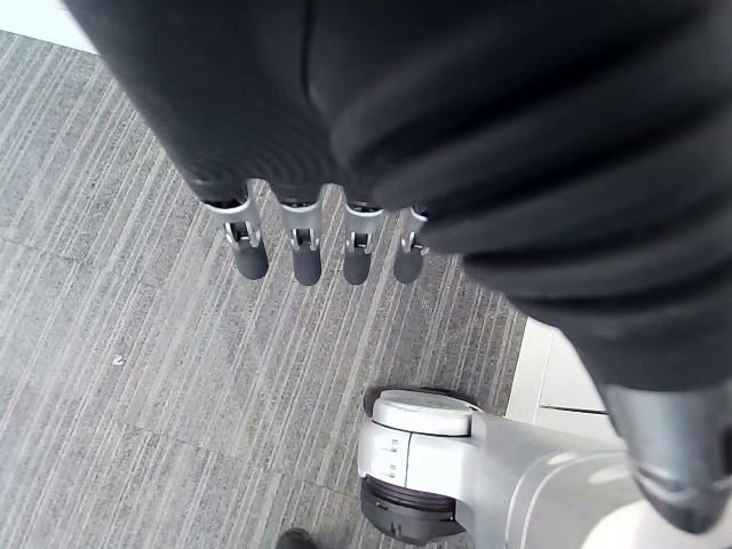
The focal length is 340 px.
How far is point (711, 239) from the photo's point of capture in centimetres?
6.6

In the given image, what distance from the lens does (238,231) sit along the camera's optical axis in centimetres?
15.9

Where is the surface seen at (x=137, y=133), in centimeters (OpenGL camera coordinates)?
(-44.0, 27.6, -63.9)

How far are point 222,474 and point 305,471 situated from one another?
131 mm

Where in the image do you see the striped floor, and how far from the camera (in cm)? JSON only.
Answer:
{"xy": [116, 344], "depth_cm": 57.5}

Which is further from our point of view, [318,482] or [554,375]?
[318,482]

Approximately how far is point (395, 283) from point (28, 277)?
24.43 inches

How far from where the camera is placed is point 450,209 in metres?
0.07

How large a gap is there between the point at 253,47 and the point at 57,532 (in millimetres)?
784

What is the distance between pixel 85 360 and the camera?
56.7 centimetres

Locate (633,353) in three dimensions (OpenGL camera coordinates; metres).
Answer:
(0.062, -0.017, -0.085)

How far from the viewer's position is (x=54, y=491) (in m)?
0.53

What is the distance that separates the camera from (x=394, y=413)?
34.6cm

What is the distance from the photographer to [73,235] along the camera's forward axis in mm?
601

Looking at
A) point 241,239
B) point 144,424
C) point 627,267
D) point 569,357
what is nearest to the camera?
point 627,267

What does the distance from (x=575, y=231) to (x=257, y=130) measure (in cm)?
7.0

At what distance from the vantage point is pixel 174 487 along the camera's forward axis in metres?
0.54

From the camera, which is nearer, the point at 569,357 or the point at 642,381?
the point at 642,381
